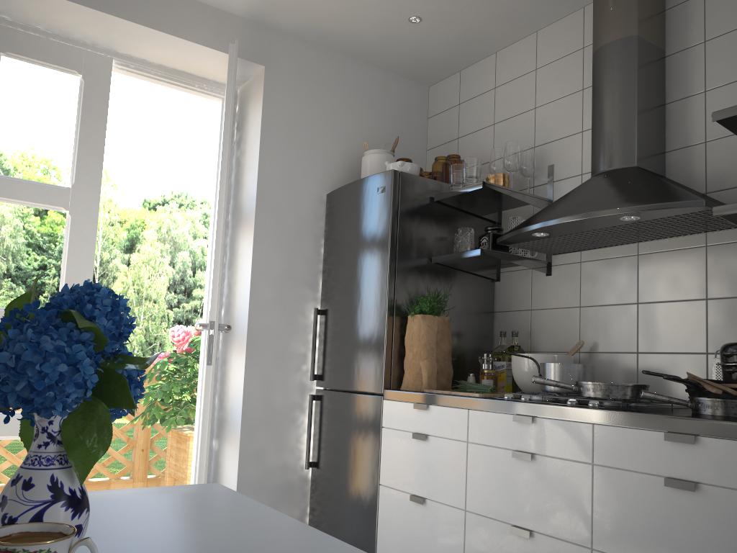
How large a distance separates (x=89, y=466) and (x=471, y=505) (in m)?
1.67

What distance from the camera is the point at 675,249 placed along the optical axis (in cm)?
239

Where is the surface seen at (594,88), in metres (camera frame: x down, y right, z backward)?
(-0.84, 0.89, -2.51)

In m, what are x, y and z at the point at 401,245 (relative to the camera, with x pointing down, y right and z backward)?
(-0.24, 0.14, -2.81)

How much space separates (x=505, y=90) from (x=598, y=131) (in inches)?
34.4

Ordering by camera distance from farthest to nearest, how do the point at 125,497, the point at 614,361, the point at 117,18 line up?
1. the point at 117,18
2. the point at 614,361
3. the point at 125,497

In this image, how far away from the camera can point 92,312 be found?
80 cm

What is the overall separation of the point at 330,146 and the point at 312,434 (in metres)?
1.48

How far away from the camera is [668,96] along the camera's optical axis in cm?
247

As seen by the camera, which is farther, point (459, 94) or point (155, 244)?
point (155, 244)

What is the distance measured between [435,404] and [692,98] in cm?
150

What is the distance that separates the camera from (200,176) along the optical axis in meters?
12.2

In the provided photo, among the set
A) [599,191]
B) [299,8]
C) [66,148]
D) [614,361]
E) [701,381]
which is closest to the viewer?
[701,381]

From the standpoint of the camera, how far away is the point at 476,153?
11.0 ft

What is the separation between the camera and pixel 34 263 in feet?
35.4

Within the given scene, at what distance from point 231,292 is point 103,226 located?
9.23 meters

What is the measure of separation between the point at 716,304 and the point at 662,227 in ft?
1.08

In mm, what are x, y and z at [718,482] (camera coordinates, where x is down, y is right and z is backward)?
(440, 850, -1548)

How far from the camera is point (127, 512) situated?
1.08 meters

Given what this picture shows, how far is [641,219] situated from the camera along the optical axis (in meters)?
2.15

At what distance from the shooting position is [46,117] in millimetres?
11034

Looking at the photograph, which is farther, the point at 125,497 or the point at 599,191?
the point at 599,191
